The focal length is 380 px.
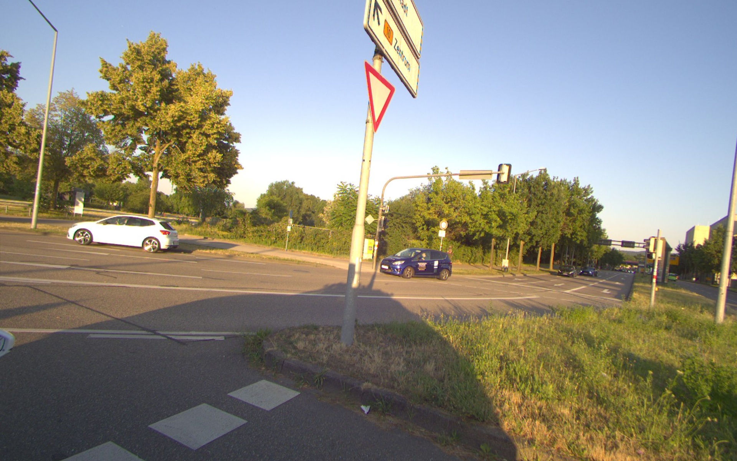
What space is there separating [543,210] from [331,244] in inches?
924

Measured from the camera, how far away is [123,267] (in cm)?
1077

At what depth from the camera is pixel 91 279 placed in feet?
26.9

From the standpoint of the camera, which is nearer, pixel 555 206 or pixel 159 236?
pixel 159 236

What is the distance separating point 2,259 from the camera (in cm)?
942

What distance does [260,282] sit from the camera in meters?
11.3

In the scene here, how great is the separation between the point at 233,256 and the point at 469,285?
12.0 metres

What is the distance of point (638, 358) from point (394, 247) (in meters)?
27.4

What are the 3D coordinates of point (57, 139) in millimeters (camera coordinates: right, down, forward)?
(-21532, -6731, 26089)

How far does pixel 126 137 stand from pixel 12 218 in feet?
36.0

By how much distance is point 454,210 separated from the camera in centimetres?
3728

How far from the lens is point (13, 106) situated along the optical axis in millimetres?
19249

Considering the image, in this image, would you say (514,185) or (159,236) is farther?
(514,185)

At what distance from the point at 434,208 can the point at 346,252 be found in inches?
346

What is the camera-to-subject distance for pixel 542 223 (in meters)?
40.1

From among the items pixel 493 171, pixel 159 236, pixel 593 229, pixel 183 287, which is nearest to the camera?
pixel 183 287

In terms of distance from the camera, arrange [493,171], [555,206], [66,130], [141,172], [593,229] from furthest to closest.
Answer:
[593,229] > [555,206] > [66,130] > [141,172] > [493,171]

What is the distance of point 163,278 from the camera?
31.3 ft

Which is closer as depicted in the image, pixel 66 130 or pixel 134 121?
pixel 134 121

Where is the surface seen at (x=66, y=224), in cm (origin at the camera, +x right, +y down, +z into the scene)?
(-1944, -99, 2427)

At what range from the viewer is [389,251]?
109 feet

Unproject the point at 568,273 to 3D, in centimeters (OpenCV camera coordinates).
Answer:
(2489, 397, 4751)

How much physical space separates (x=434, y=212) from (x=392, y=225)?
408 centimetres
